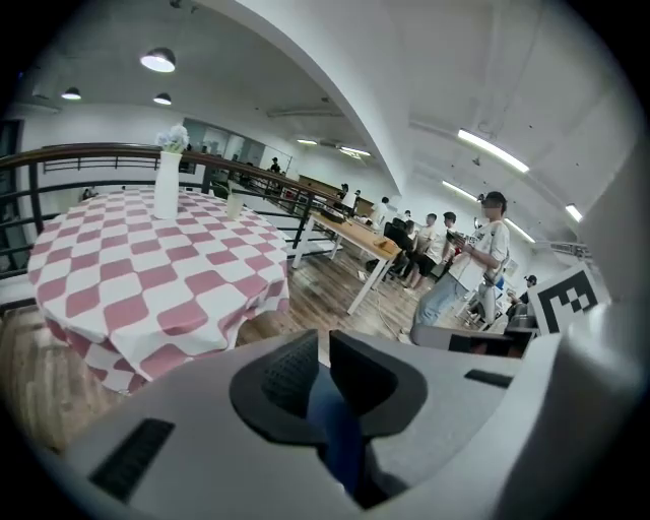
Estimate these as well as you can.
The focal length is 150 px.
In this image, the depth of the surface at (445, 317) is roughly 2454 millimeters.
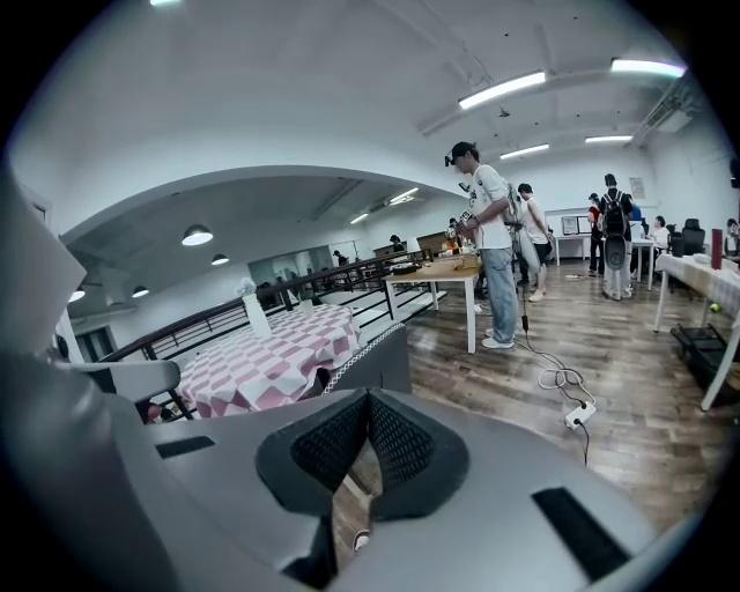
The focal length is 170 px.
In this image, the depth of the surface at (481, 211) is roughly 1099 millimeters.
